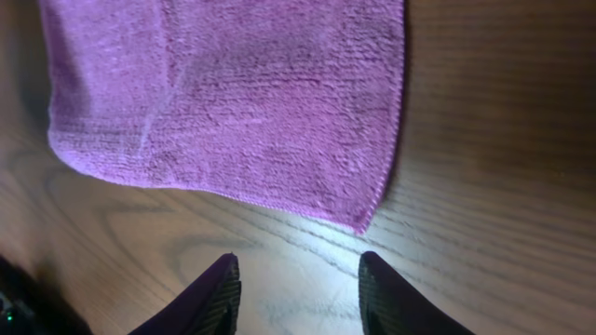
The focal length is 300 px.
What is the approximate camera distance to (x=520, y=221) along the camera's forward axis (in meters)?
0.118

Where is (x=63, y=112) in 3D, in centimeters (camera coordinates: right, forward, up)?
(-20.2, 26.2, 4.7)

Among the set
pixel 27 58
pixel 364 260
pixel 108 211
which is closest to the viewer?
pixel 364 260

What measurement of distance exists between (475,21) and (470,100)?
29 mm

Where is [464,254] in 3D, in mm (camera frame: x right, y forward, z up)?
(73, 130, -38)

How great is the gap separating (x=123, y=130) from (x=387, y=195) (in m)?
0.194

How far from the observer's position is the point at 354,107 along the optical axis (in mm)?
138

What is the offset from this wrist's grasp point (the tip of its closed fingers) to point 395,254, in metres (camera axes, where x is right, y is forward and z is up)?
(0.049, 0.051, -0.008)

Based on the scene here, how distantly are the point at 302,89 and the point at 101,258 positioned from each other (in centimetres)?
28.0

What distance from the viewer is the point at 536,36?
0.106 meters

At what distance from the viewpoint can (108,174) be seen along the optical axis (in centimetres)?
22.9

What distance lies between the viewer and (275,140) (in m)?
0.164

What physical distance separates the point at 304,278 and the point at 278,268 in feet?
0.060

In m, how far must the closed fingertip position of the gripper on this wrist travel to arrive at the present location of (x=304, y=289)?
0.092

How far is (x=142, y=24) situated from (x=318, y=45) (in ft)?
0.448

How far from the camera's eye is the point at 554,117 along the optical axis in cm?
10.7

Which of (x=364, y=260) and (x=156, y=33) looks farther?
(x=156, y=33)

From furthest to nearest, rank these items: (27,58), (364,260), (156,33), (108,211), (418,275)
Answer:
1. (27,58)
2. (108,211)
3. (156,33)
4. (418,275)
5. (364,260)

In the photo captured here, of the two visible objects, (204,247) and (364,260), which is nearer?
(364,260)

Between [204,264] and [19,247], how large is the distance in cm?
37.1

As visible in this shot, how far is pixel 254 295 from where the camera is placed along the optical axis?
0.654 ft

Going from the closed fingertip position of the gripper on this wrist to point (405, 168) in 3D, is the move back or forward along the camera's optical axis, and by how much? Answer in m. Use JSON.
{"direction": "forward", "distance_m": 0.042}

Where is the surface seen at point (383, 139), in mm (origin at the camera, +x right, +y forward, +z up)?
(40, 138, 12)

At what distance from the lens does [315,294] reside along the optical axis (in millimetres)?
175

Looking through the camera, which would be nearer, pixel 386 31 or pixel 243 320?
pixel 386 31

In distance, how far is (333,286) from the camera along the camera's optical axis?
0.549 feet

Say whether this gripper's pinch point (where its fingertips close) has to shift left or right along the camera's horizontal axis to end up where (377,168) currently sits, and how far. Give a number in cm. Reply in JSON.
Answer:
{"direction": "right", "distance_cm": 3.9}
